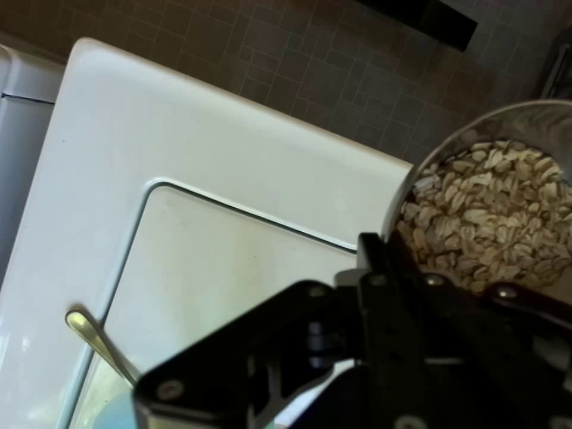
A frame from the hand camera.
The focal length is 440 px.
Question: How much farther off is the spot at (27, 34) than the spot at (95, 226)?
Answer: Approximately 34.1 inches

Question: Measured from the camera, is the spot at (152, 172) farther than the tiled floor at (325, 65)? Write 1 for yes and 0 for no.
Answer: 0

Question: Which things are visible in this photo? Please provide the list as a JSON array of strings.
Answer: ["black robotic gripper", "metal container", "flaked oats", "white appliance top", "metal utensil handle", "light blue object", "tiled floor"]

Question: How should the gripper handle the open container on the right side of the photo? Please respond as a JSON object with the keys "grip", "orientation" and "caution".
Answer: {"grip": "Hold the rim or side wall firmly", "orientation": "Keep it upright unless pouring is intended", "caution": "Move it slowly, as the loose contents could spill"}

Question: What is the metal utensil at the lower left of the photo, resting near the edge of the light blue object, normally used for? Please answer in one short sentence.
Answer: It appears to be the handle of a piece of cutlery, which is normally used for eating or stirring food.

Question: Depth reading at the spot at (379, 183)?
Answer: Approximately 13.4 inches

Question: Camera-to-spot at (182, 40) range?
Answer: Approximately 47.3 inches

